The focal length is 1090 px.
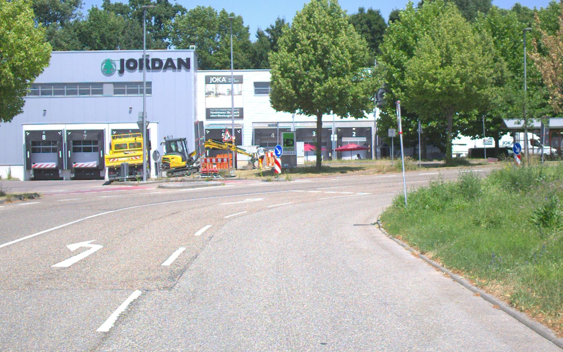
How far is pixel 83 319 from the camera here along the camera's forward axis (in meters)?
10.2

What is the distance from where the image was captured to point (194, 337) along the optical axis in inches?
365

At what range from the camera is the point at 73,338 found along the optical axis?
29.7ft

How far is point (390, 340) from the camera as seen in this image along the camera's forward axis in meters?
9.13

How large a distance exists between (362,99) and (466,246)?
48.7 meters

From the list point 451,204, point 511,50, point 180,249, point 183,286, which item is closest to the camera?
point 183,286

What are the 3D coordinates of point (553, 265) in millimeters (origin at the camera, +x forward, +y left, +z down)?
(13097, -3250, 1066)

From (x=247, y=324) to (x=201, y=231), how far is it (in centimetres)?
1193

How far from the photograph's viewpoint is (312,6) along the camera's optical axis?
63.7m

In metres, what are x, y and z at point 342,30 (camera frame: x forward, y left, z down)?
(62.79, -3.49, -8.31)

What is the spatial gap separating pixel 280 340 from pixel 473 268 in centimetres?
532

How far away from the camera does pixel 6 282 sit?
13033 millimetres

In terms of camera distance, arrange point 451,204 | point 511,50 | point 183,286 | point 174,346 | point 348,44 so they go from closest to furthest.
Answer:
point 174,346 → point 183,286 → point 451,204 → point 348,44 → point 511,50

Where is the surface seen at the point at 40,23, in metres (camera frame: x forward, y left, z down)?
(34.79, 7.69, -4.83)

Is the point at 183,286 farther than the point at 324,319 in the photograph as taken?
Yes

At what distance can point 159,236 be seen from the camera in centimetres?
2072

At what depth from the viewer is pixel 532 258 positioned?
14494mm

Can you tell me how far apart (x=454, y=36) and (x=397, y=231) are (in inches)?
1727

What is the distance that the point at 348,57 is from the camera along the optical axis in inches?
2420

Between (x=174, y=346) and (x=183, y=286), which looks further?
(x=183, y=286)

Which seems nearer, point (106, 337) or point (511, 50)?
point (106, 337)

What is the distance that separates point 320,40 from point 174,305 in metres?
52.2

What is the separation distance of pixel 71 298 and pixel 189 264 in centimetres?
397
